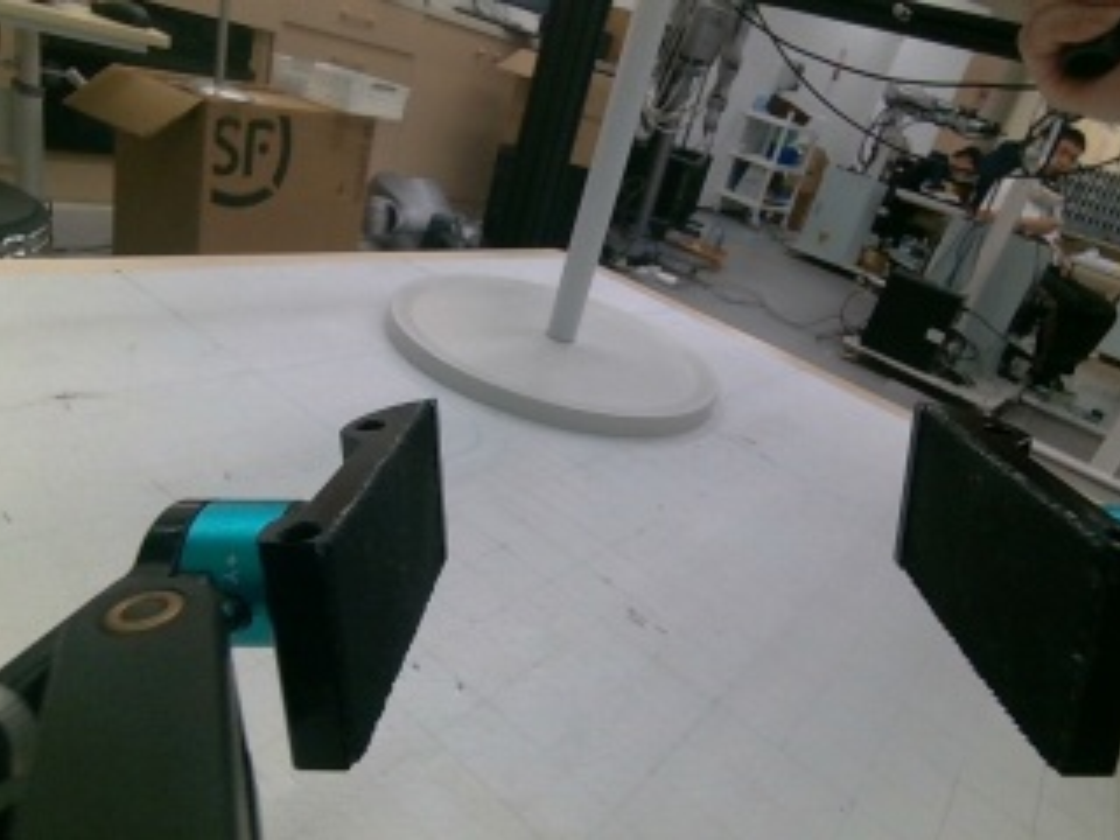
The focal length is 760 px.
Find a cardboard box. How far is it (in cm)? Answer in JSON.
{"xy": [239, 173], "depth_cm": 165.2}
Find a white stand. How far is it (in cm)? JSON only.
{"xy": [610, 383], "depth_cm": 43.3}
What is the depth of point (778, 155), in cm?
463.9
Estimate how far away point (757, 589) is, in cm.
30.8
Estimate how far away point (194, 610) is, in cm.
6.4
